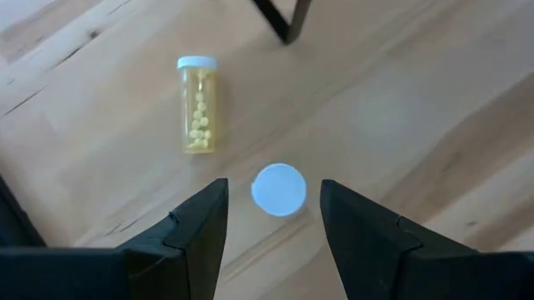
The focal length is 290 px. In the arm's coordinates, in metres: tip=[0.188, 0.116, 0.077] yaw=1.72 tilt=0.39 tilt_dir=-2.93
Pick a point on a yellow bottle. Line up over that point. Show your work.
Yellow bottle: at (196, 66)
Going straight down, the gripper lands at: (272, 176)
Error right in the image ~ -0.052 m
Error up in the image ~ 0.077 m
Image right, in the arm's axes = (cos(yaw), sin(yaw)) = (cos(1.72), sin(1.72)) = (-0.149, 0.989)
Image up, in the arm's axes = (-sin(yaw), cos(yaw)) = (-0.989, -0.149)
Move = error right * image right + error up * image up = -0.052 * (-0.149, 0.989) + 0.077 * (-0.989, -0.149) = (-0.068, -0.063) m
Goal = tip + move = (0.188, 0.116) + (-0.068, -0.063) = (0.120, 0.053) m
Length of the move = sqrt((-0.068)**2 + (-0.063)**2) = 0.093 m
Lined up already (within 0.02 m)? 0.093 >= 0.02, so no
